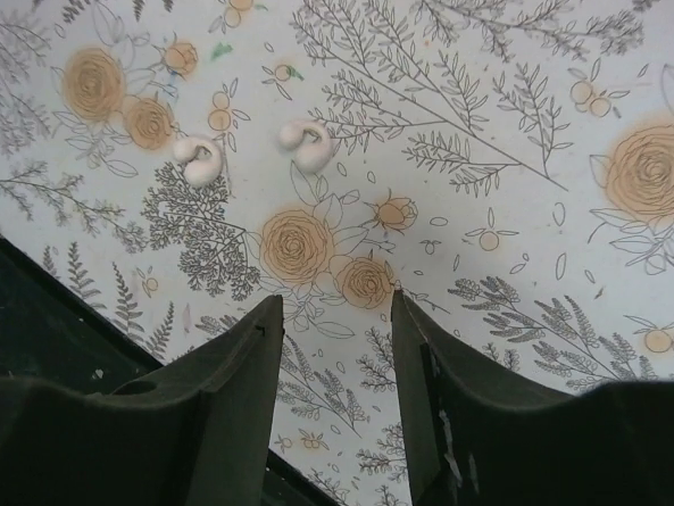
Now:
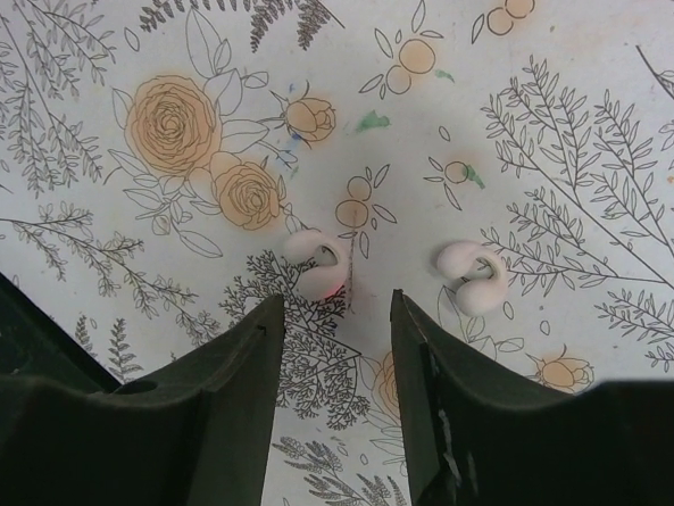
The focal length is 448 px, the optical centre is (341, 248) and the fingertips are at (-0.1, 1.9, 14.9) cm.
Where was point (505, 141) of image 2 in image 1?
[309, 43]
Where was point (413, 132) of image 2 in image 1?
[248, 51]
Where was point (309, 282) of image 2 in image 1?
[197, 178]
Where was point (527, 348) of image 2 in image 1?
[363, 197]
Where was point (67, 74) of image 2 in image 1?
[20, 64]
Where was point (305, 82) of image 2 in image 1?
[173, 33]
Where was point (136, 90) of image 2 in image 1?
[66, 65]
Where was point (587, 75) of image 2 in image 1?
out of view
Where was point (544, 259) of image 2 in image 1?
[357, 123]
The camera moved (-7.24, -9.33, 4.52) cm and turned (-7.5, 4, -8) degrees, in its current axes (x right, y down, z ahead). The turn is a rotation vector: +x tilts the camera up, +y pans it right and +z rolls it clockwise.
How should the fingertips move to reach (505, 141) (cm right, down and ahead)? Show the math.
Match in image 1: (309, 43)
Lens distortion: small
With the camera's turn undone = (309, 43) rotated by (7.5, -4, 8) degrees = (309, -39)
Shift in x = 309 - 505 = -196 px
Pixels from centre = 309 - 341 = -32 px
Depth = (focal length * move right - pixels from centre * move ahead) / shift = (448 * (-7.24) - (-32) * 4.52) / (-196) = (-3243.52 - (-144.64)) / (-196) = -3098.88 / (-196) = 15.8 cm
Right of the camera = (x - centre x) * depth / focal length = (505 - 341) * 15.8 / 448 = 5.8 cm
Down from the camera = (y - centre y) * depth / focal length = (141 - 248) * 15.8 / 448 = -3.8 cm
Offset = (right, down, depth) - fingertips = (5.8, -3.8, 15.8) - (-0.1, 1.9, 14.9) = (5.9, -5.7, 0.9) cm
Is that point where the fingertips would close? no
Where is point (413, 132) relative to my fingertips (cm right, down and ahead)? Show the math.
Match in image 1: (248, 51)
Lens distortion: small
With the camera's turn undone = (248, 51) rotated by (7.5, -4, 8) degrees = (242, -42)
Shift in y = -42 - 132 = -174 px
Pixels from centre = -42 - 248 = -290 px
Depth = (focal length * move down - pixels from centre * move ahead) / shift = (448 * (-9.33) - (-290) * 4.52) / (-174) = (-4179.84 - (-1310.8)) / (-174) = -2869.04 / (-174) = 16.5 cm
Right of the camera = (x - centre x) * depth / focal length = (413 - 341) * 16.5 / 448 = 2.7 cm
Down from the camera = (y - centre y) * depth / focal length = (132 - 248) * 16.5 / 448 = -4.3 cm
Offset = (right, down, depth) - fingertips = (2.7, -4.3, 16.5) - (-0.1, 1.9, 14.9) = (2.8, -6.2, 1.6) cm
Is that point where the fingertips would close? no
